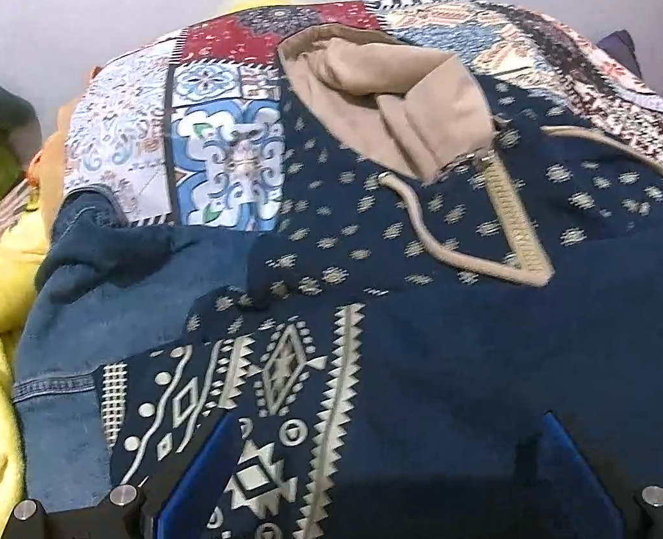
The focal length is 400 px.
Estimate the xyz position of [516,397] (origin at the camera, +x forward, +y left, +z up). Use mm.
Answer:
(136, -72, -50)

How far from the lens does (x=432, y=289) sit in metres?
0.180

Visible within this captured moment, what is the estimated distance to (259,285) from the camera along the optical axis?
220 mm

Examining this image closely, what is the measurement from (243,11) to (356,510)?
52.6 centimetres

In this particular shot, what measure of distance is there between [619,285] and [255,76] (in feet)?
1.151

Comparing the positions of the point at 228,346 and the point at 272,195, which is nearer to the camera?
the point at 228,346

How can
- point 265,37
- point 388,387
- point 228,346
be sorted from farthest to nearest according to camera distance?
point 265,37
point 228,346
point 388,387

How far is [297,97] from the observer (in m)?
0.315

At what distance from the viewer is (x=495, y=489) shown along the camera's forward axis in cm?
11.6

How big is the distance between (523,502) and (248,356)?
145 millimetres

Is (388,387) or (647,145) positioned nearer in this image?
(388,387)

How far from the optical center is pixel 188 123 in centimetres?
30.8

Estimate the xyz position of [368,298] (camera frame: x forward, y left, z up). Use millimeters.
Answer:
(191, -18, -14)

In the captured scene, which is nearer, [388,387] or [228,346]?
[388,387]

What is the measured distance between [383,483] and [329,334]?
7.5 cm

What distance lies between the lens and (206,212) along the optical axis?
32.0 cm

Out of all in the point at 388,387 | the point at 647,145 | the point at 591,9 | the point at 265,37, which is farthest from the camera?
the point at 591,9

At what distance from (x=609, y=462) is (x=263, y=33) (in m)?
0.488

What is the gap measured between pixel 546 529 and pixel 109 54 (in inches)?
54.86

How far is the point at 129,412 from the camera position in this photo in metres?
0.186

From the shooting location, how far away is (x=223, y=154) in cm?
31.6

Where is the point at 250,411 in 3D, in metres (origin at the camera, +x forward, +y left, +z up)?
(0.173, 0.039, -0.065)

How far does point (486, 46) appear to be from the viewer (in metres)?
0.331
